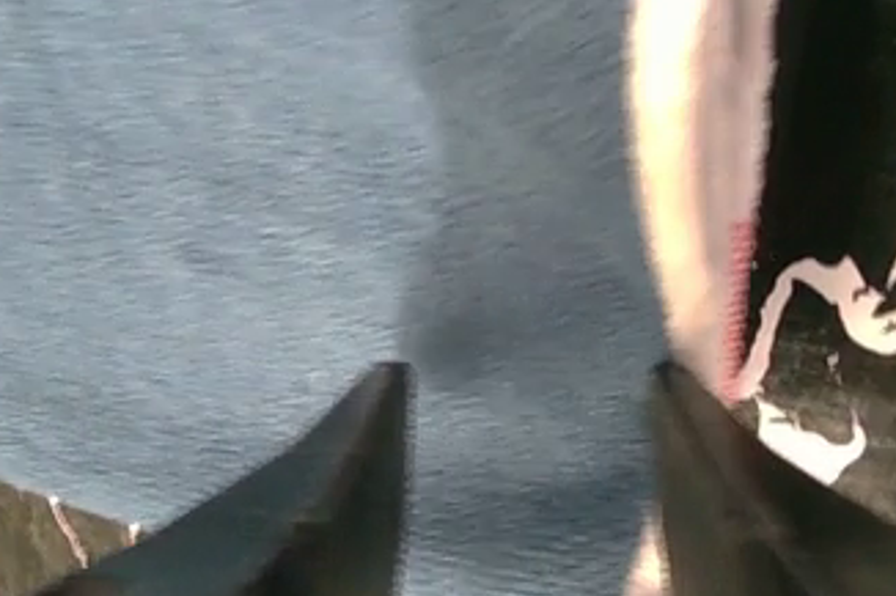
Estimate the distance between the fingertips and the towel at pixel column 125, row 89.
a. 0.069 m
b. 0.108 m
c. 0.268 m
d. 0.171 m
a. 0.069 m
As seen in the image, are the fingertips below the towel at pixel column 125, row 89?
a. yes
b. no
a. yes
